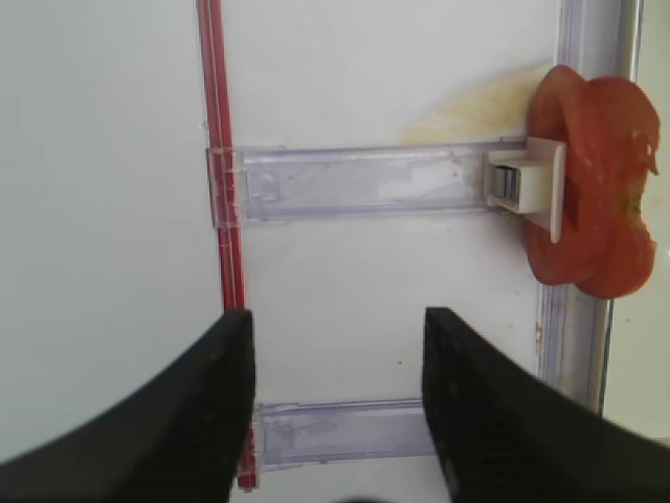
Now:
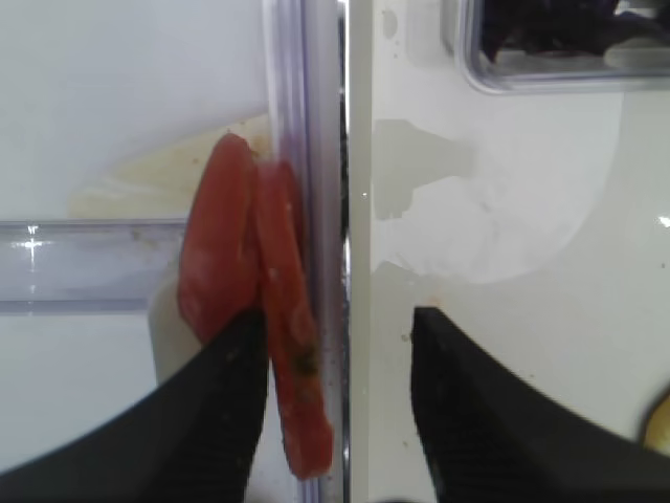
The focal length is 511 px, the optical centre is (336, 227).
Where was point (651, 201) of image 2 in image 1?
out of view
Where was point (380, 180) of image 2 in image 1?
hidden
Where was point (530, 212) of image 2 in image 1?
out of view
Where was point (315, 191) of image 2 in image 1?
hidden
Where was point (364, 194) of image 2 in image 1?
hidden
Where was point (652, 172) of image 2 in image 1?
out of view
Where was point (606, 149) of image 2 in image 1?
out of view
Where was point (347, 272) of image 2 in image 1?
hidden
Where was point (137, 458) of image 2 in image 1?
on the gripper
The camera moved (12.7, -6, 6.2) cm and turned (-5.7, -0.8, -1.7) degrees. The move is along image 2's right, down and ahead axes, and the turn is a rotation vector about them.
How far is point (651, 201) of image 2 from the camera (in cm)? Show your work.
Match in image 1: out of view, so can't triangulate
Estimated depth ≈ 17.5 cm
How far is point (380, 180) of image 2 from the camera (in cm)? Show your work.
Match in image 1: hidden, so can't triangulate
Estimated depth ≈ 17.2 cm
